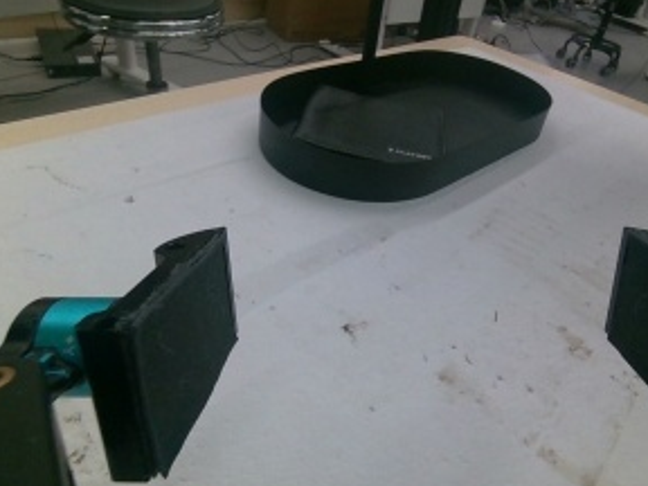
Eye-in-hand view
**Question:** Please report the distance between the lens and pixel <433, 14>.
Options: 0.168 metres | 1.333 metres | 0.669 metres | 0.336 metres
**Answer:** 1.333 metres

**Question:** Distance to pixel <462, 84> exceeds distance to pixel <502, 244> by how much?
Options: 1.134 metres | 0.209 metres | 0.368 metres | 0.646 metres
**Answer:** 0.209 metres

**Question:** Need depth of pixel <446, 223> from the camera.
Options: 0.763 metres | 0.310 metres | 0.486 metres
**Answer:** 0.310 metres

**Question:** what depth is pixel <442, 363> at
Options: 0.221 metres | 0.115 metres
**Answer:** 0.221 metres

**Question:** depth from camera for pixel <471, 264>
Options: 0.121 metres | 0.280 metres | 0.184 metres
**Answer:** 0.280 metres

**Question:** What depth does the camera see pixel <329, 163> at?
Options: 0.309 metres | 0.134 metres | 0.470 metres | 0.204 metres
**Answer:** 0.309 metres

